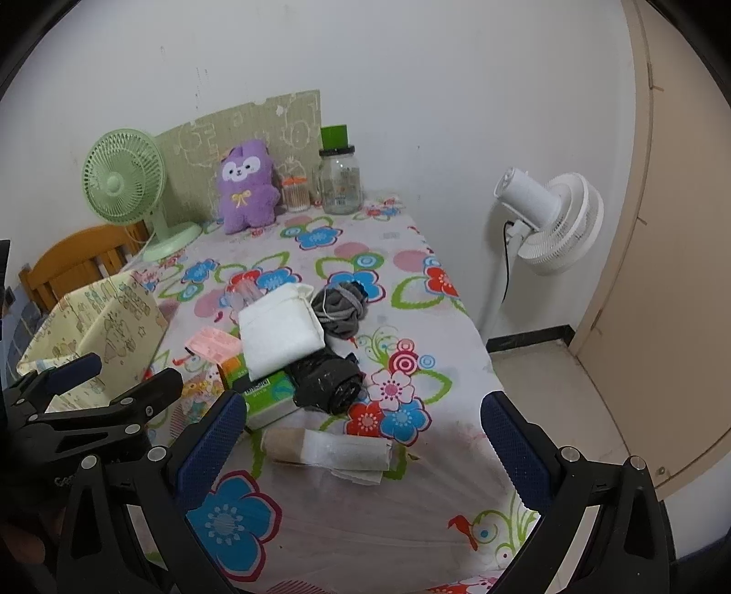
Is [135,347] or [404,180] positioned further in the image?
[404,180]

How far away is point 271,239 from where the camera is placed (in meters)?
0.50

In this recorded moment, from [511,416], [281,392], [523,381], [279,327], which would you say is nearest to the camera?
[511,416]

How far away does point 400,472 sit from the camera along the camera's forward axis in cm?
17.9

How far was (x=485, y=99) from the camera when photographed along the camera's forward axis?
0.51 m

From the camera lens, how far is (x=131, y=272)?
0.26m

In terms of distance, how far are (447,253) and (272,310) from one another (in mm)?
667

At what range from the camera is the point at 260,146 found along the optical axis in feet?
1.74

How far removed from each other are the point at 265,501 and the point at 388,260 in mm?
337

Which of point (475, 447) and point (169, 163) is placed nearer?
point (475, 447)

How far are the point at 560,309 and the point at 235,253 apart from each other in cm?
123.1

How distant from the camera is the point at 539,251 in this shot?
0.55 metres

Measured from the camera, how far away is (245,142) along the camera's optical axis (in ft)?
1.78

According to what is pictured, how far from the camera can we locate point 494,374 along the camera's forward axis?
0.24 m

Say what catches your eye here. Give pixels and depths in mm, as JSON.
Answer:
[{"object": "paper roll", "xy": [327, 449], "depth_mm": 180}]

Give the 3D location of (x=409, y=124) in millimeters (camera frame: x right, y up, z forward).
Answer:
(111, 451, 559)

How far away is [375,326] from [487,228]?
635 mm

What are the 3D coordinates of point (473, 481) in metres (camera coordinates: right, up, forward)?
(0.080, -0.122, 0.165)
